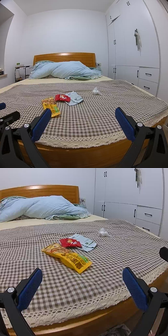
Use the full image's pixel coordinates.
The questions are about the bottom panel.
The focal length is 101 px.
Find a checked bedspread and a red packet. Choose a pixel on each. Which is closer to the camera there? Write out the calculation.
Checked bedspread: at (1, 261), depth ≈ 27.4 cm
Red packet: at (70, 243), depth ≈ 46.8 cm
Comparison: 27.4 < 46.8
Closer to the camera: checked bedspread
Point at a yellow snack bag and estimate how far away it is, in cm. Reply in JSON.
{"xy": [67, 257], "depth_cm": 31.4}
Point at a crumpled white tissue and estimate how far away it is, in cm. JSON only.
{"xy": [103, 232], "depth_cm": 61.7}
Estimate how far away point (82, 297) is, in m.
0.198
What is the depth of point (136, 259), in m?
0.374
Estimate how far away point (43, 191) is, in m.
1.749
